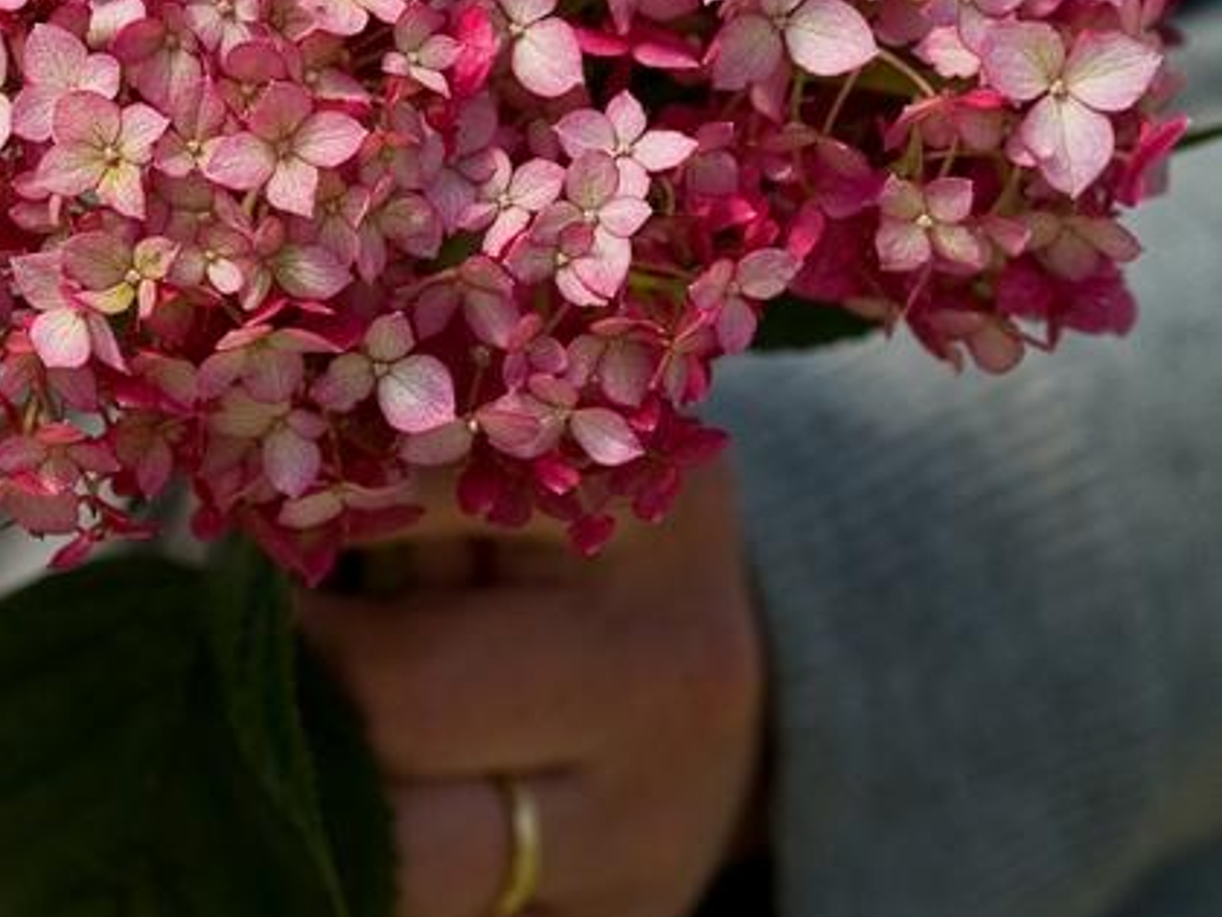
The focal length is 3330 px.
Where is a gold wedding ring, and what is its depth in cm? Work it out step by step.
Position in the image: (519, 848)
Opposite edges: (516, 915), (522, 781)
Size in pixels = sqrt((522 - 516)^2 + (915 - 781)^2) = 134 px
Real size: about 2.2 cm
Distance = focal length * real size / size in pixels = 3330 * 2.2 / 134 = 54.7 cm
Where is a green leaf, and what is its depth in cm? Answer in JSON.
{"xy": [286, 743], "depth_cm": 45.6}
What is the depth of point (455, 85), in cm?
38.4
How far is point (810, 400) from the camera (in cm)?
60.7
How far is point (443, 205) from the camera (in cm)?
38.7
